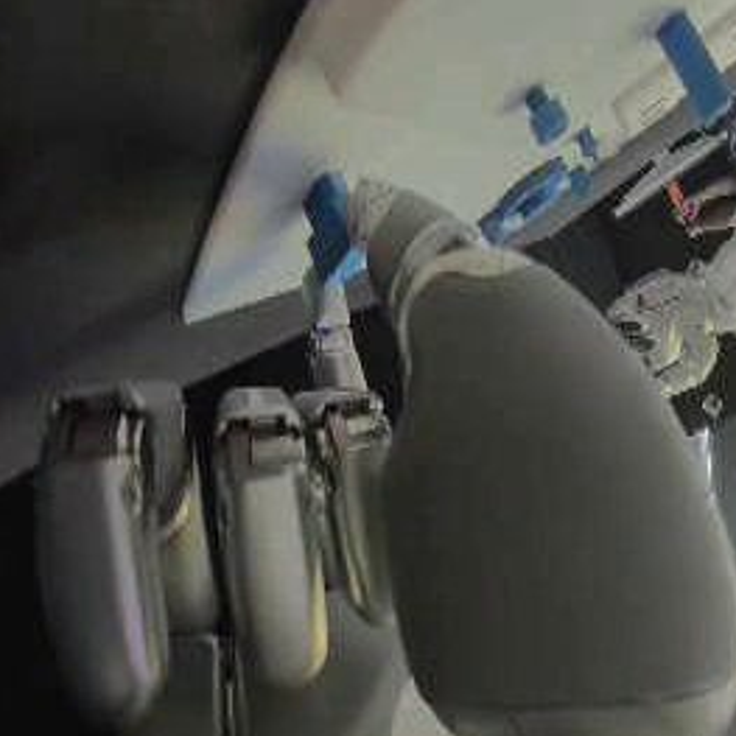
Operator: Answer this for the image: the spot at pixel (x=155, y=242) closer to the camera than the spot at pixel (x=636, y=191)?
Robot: yes
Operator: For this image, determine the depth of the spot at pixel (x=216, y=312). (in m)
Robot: I'd say 0.168 m.
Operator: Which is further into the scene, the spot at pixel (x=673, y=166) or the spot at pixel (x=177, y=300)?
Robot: My answer is the spot at pixel (x=673, y=166).
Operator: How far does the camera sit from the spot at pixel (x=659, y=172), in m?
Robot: Roughly 1.212 m.
